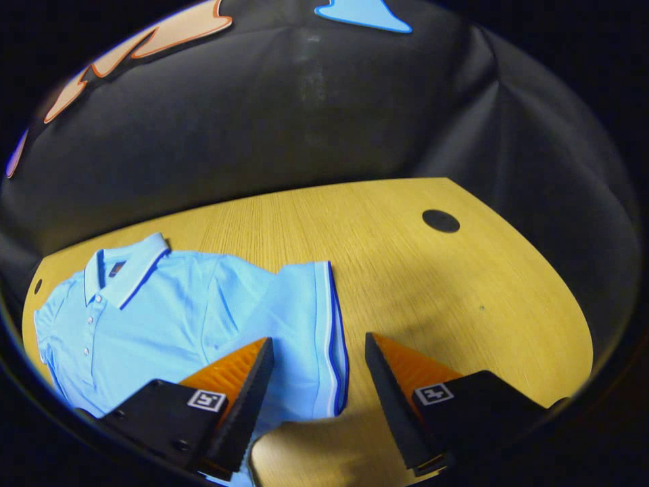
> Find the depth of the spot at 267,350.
About 0.123m.
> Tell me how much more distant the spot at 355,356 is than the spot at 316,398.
About 0.030m.
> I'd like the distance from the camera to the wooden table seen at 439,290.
About 0.183m.
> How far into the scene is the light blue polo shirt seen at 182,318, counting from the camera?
About 0.158m.
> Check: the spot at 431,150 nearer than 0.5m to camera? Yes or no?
Yes.
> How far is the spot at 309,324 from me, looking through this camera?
About 0.152m.
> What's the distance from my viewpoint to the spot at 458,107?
About 0.299m.
